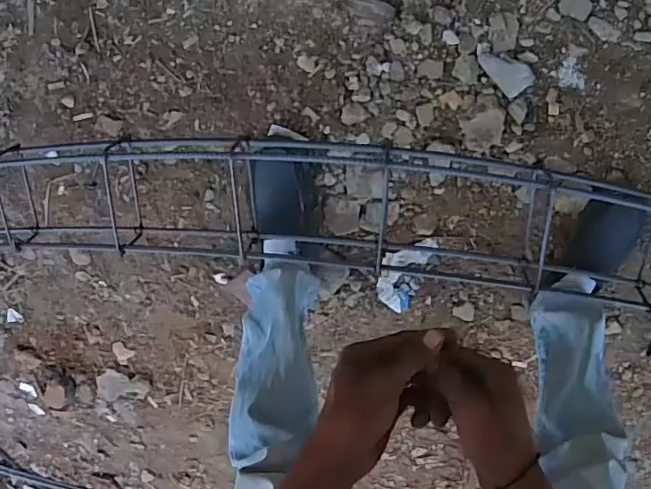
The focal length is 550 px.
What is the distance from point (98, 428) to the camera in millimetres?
1357

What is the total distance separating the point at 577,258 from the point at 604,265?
1.98 inches

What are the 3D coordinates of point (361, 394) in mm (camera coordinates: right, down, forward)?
(27, 111, 398)

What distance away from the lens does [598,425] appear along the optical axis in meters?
0.539

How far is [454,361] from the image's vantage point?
1.360ft

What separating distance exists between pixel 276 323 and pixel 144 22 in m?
0.516

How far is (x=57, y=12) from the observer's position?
31.21 inches

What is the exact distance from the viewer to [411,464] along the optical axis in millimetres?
1195

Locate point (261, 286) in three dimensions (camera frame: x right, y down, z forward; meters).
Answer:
(-0.097, 0.064, 0.825)

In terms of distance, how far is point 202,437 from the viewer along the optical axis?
1.281 meters

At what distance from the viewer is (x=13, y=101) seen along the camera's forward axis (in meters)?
0.874

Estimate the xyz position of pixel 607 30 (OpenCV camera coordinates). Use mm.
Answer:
(405, -332, 685)

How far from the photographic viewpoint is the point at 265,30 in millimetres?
773

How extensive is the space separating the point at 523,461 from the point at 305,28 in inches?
25.39

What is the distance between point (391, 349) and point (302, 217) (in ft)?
1.534

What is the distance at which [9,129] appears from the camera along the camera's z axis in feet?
2.961
